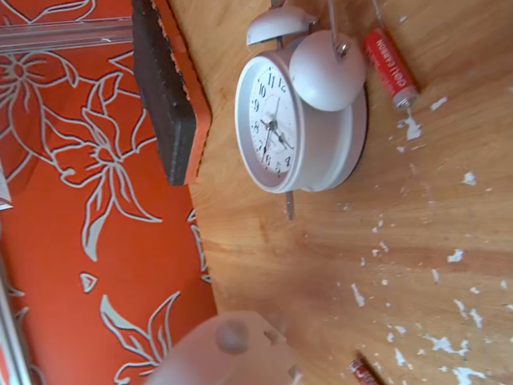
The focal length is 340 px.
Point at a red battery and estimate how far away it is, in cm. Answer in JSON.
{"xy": [379, 49], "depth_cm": 20.5}
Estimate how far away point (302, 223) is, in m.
0.35
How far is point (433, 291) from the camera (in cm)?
22.3
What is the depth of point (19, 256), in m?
0.69
